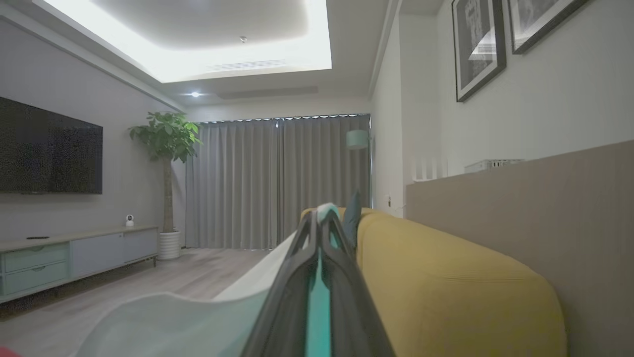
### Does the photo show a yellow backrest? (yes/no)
yes

